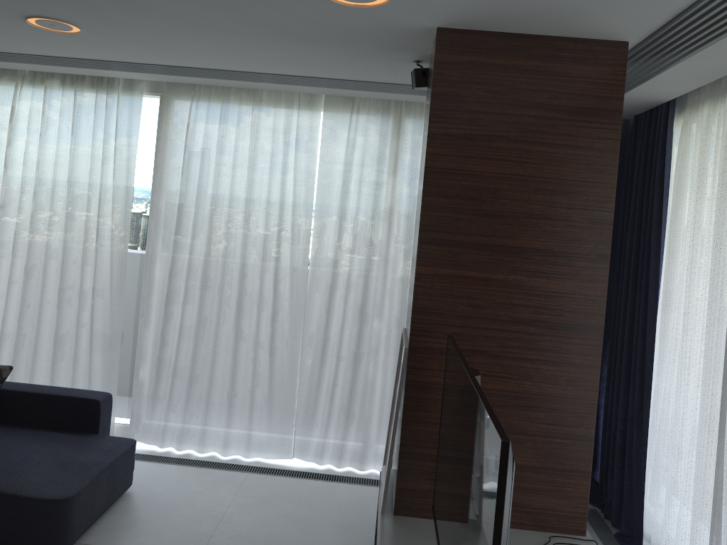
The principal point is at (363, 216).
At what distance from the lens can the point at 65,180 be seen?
14.8 feet

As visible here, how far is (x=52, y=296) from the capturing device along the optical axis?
14.7 ft

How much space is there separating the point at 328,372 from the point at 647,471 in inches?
81.4

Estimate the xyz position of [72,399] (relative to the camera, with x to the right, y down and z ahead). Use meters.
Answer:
(-1.76, 1.11, 3.78)

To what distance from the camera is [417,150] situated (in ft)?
14.0

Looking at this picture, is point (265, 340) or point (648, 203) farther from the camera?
point (265, 340)

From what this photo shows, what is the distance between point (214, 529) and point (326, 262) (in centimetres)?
178

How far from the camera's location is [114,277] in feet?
14.6

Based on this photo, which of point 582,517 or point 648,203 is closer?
point 582,517

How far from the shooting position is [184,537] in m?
3.24

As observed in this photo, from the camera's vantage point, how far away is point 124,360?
4.54m

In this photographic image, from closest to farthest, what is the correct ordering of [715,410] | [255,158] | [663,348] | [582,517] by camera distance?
[582,517] → [715,410] → [663,348] → [255,158]

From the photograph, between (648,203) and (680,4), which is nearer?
(680,4)

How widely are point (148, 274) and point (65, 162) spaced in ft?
3.29

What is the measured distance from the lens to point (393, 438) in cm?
261

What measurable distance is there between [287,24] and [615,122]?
147 cm

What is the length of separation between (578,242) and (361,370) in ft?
7.08

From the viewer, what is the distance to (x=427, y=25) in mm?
2618

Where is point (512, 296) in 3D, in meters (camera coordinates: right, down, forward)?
(0.62, 0.33, 2.60)

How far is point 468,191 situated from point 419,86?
792mm

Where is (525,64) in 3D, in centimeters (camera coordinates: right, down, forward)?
(67, -63, 261)

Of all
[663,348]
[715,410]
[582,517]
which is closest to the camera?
[582,517]

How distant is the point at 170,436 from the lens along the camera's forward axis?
4.38 metres
